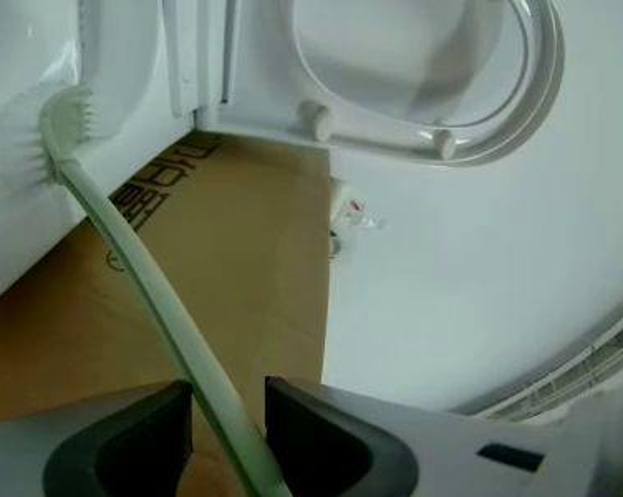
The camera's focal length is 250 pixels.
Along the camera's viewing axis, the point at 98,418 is 2.0 inches out.
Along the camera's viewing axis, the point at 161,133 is 9.6 inches out.
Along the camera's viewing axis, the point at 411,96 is 15.0 inches out.
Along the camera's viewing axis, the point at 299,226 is 12.1 inches out.
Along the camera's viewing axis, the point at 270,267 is 9.9 inches out.
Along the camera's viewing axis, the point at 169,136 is 10.3 inches out.
